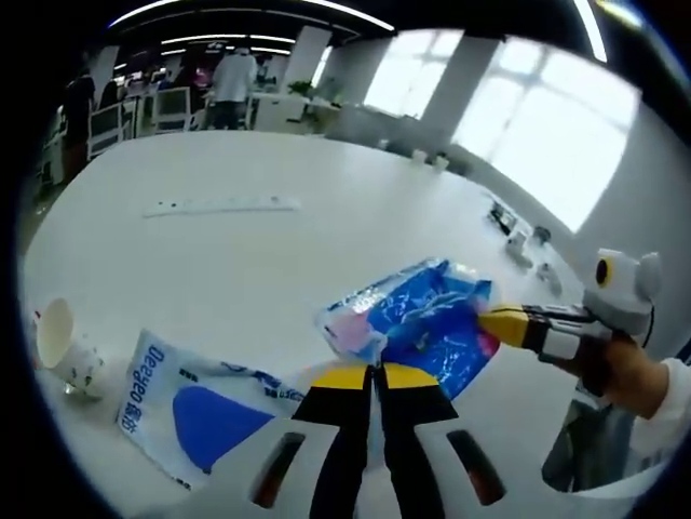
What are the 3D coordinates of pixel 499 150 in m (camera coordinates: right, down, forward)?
(1.376, -1.201, 1.884)

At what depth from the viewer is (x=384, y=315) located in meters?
0.149

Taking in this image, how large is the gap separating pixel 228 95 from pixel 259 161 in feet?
7.240

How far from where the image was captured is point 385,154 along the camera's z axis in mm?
1022

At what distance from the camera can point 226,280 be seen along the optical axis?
23.3 centimetres

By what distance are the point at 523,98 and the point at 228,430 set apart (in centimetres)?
287.8

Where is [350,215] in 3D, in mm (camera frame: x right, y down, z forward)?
(-33, -98, 439)

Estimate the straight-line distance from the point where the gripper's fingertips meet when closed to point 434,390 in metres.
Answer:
0.053

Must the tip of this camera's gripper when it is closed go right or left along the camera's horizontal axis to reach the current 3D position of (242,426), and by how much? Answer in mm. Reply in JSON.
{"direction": "left", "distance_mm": 96}

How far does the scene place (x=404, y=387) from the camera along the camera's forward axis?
8.5 centimetres

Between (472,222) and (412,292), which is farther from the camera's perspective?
(472,222)

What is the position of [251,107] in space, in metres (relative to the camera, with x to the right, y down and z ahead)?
(-1.404, -1.907, 2.006)

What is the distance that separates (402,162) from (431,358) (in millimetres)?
1013

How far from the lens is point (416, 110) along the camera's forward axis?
269.5 centimetres

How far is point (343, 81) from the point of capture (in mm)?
3893

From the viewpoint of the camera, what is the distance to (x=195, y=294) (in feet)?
0.665

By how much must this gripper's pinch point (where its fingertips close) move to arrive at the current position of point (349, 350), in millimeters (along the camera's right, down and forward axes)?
(-8, 1, 9)

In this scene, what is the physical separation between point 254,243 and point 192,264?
0.309 ft

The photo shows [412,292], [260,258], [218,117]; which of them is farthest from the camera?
[218,117]

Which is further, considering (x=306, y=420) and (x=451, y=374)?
(x=451, y=374)

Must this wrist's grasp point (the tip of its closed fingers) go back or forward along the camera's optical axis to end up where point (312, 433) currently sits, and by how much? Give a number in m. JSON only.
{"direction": "back", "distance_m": 0.069}

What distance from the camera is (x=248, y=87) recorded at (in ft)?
5.508

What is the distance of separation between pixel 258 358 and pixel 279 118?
307.3 centimetres

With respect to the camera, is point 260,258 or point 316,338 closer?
point 316,338

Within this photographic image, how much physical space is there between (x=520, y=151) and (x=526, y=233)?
4.327 ft

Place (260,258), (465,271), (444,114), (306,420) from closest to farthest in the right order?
(306,420)
(465,271)
(260,258)
(444,114)

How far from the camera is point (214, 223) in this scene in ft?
0.954
